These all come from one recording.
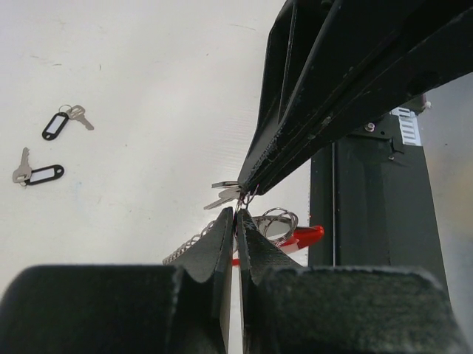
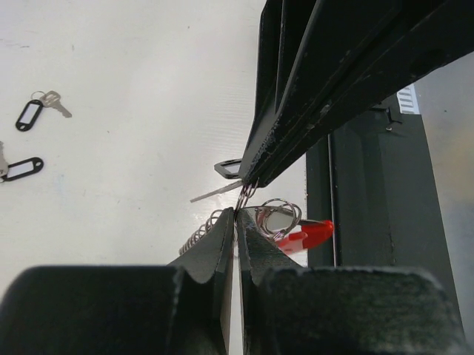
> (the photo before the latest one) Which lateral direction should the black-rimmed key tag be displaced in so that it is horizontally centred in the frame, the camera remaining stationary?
right
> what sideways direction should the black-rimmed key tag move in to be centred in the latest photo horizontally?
right
